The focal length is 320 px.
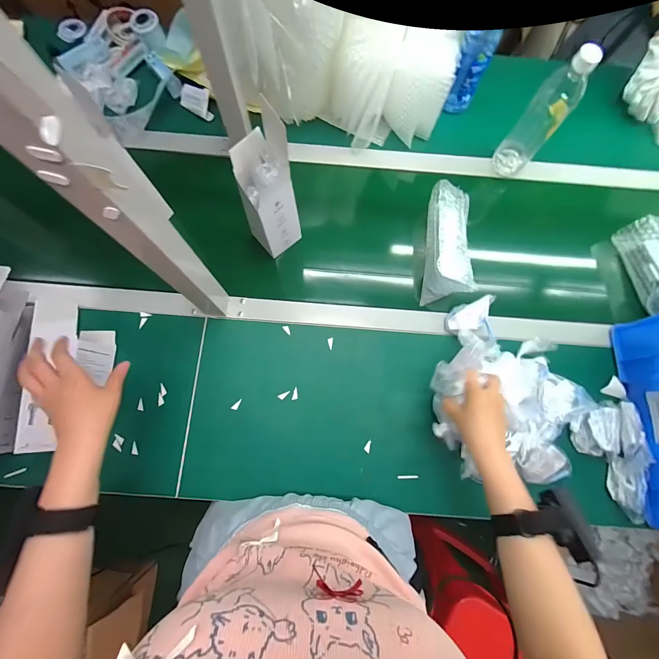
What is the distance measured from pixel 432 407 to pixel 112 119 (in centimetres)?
79.9

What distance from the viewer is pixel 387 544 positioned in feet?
1.34

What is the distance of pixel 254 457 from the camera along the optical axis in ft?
1.81

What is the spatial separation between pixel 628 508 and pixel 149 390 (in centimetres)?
79.8

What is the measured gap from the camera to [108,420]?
0.37 metres

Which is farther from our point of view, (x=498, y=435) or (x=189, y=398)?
(x=189, y=398)

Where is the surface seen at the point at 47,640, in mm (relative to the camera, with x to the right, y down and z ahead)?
(-235, 259, 266)

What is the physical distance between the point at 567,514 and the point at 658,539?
1.18 metres

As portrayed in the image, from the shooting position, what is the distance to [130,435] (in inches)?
20.64

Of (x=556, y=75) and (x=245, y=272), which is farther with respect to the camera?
(x=245, y=272)

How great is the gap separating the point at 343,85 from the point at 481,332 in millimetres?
520

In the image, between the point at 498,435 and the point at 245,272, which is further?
the point at 245,272

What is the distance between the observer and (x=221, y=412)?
0.55 m

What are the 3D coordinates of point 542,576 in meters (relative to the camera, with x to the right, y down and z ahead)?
(0.214, 0.249, 0.321)

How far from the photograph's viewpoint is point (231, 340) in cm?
56.4

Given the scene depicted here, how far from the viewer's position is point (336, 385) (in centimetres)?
58.5

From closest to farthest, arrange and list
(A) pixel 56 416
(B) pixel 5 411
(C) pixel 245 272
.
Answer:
(A) pixel 56 416
(B) pixel 5 411
(C) pixel 245 272

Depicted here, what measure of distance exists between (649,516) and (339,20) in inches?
37.27

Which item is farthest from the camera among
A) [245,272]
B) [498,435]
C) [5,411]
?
[245,272]

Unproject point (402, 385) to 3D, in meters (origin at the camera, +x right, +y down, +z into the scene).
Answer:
(0.129, 0.098, 0.562)

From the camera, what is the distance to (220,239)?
2.391 ft

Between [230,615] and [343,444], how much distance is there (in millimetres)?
370

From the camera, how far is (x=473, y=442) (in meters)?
0.42
